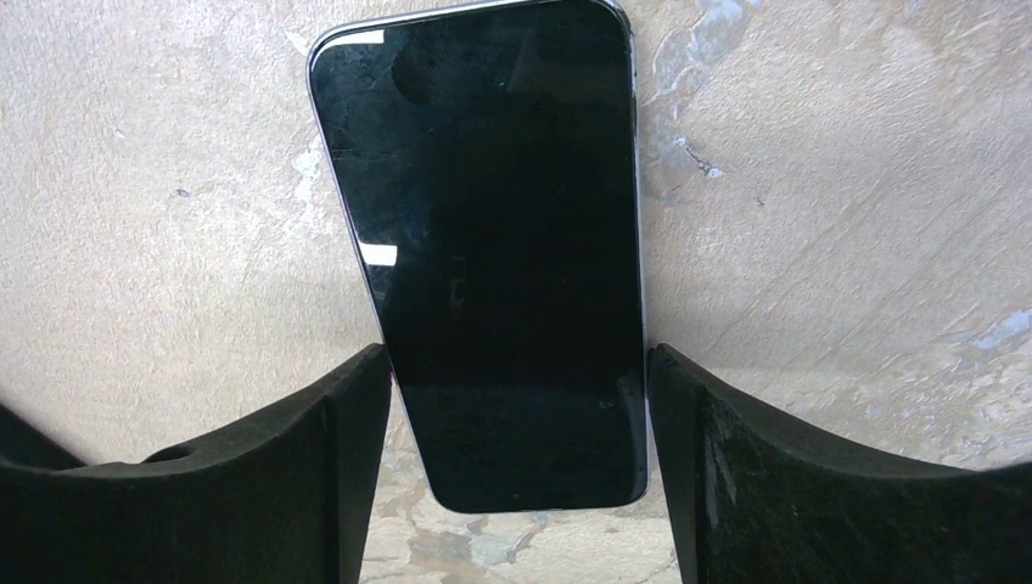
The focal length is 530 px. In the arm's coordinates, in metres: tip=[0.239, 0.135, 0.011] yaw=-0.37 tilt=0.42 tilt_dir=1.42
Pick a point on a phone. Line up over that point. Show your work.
Phone: at (475, 96)
Where the gripper would land: (520, 354)
Offset right in the image ≈ -0.010 m
Offset up in the image ≈ 0.069 m
Image right, in the arm's axes = (cos(yaw), sin(yaw)) = (cos(-0.37), sin(-0.37)) = (0.932, -0.362)
Image up, in the arm's axes = (-sin(yaw), cos(yaw)) = (0.362, 0.932)
Move = offset right × image right + offset up × image up = -0.010 × (0.932, -0.362) + 0.069 × (0.362, 0.932) = (0.016, 0.068) m
Goal = tip + move = (0.239, 0.135) + (0.016, 0.068) = (0.255, 0.203) m
Distance to move = √(0.016² + 0.068²) = 0.070 m
Already lined up (within 0.02 m)? 0.070 ≥ 0.02, so no
